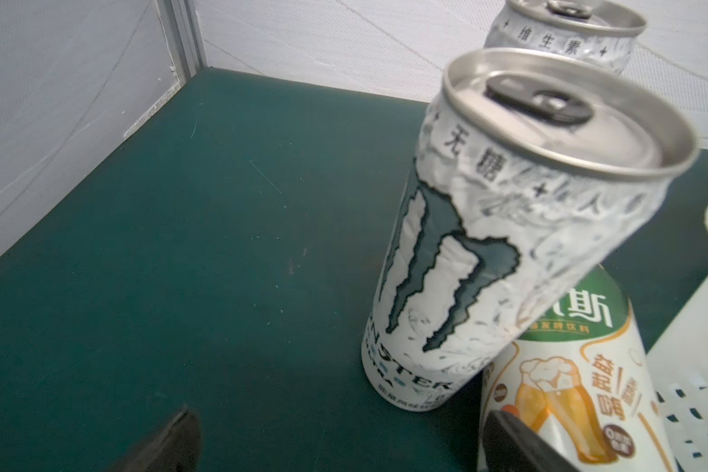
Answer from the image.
How far is the fingertip position from the cream-and-green metal can seen at (570, 376)?
(A) 4.7 centimeters
(B) 6.6 centimeters
(C) 13.1 centimeters
(D) 9.3 centimeters
=> D
